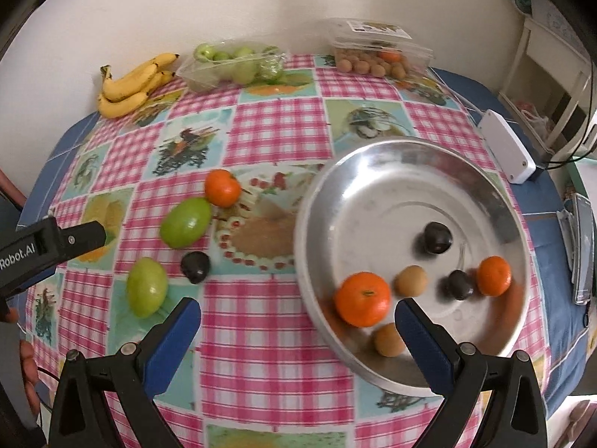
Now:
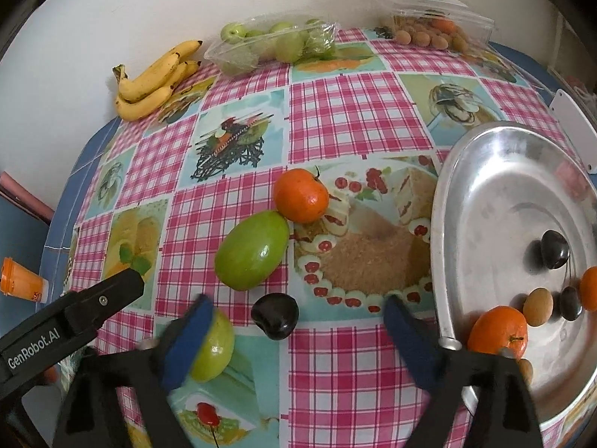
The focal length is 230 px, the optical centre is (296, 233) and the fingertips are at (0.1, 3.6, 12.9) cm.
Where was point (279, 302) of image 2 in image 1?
[197, 256]
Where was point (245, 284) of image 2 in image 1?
[178, 244]
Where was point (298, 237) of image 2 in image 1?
[218, 217]
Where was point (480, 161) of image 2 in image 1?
[366, 167]
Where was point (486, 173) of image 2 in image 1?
[374, 177]
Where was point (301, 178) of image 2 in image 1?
[220, 175]
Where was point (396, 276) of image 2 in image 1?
[283, 246]
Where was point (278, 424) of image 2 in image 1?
[192, 355]
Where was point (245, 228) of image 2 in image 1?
[181, 207]
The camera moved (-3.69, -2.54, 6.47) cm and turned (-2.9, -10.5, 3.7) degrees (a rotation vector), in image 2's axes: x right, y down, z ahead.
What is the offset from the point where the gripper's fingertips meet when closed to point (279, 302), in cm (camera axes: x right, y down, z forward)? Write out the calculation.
Same point in image 1: (197, 256)
Lens distortion: small
With the camera's turn undone = (197, 256) rotated by (2.9, 10.5, -3.7) degrees = (245, 248)
Disparity in y = 248 - 302 = -54 px
Pixels from centre = 248 - 233 = 15 px
Depth = (focal length * move down - pixels from centre * move ahead) / disparity = (230 * (-2.54) - 15 * 6.47) / (-54) = (-584.2 - 97.05) / (-54) = -681.25 / (-54) = 12.6 cm
Right of the camera = (x - centre x) * depth / focal length = (279 - 296) * 12.6 / 230 = -0.9 cm
Down from the camera = (y - centre y) * depth / focal length = (302 - 233) * 12.6 / 230 = 3.8 cm
From the fingertips = (right, down, depth) - fingertips = (-0.9, 3.8, 12.6) - (0.1, 3.6, 12.9) = (-1.0, 0.2, -0.3) cm
Between the fingers? yes
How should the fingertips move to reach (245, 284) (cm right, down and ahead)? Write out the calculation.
Same point in image 1: (178, 244)
Lens distortion: small
With the camera's turn undone = (178, 244) rotated by (2.9, 10.5, -3.7) degrees = (228, 238)
Disparity in y = 238 - 284 = -46 px
Pixels from centre = 238 - 233 = 5 px
Depth = (focal length * move down - pixels from centre * move ahead) / disparity = (230 * (-2.54) - 5 * 6.47) / (-46) = (-584.2 - 32.35) / (-46) = -616.55 / (-46) = 13.4 cm
Right of the camera = (x - centre x) * depth / focal length = (245 - 296) * 13.4 / 230 = -3.0 cm
Down from the camera = (y - centre y) * depth / focal length = (284 - 233) * 13.4 / 230 = 3.0 cm
From the fingertips = (right, down, depth) - fingertips = (-3.0, 3.0, 13.4) - (0.1, 3.6, 12.9) = (-3.1, -0.6, 0.5) cm
Between the fingers? maybe
